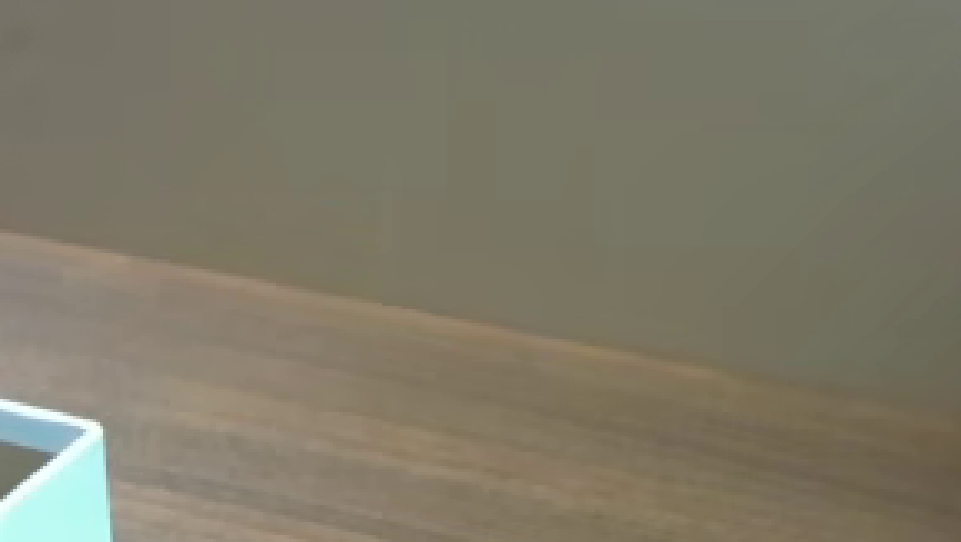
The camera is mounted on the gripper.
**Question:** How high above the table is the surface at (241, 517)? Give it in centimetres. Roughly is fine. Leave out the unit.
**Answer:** 0

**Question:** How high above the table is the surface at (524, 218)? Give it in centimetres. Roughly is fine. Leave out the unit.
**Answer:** 7

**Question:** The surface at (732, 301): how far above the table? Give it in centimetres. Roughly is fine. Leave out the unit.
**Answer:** 4

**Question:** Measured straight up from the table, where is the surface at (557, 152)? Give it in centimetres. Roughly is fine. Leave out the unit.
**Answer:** 11

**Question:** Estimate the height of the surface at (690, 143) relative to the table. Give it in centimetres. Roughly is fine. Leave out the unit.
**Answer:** 13

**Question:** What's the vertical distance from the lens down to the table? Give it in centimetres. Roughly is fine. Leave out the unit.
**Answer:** 26

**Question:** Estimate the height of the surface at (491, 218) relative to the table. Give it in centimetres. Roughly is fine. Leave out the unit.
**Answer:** 7

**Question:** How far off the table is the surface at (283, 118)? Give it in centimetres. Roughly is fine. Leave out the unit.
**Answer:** 10

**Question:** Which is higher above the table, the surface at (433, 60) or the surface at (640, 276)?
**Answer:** surface at (433, 60)

